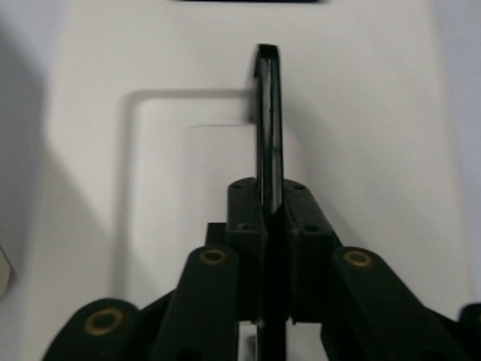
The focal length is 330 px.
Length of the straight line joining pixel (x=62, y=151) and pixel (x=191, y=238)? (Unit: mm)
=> 71 mm
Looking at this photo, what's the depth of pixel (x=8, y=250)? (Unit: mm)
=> 151 mm
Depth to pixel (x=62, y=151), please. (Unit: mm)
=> 144 mm
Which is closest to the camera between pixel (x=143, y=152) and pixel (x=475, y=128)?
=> pixel (x=143, y=152)
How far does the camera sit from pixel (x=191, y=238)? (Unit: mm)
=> 132 mm
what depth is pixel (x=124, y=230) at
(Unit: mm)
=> 141 mm
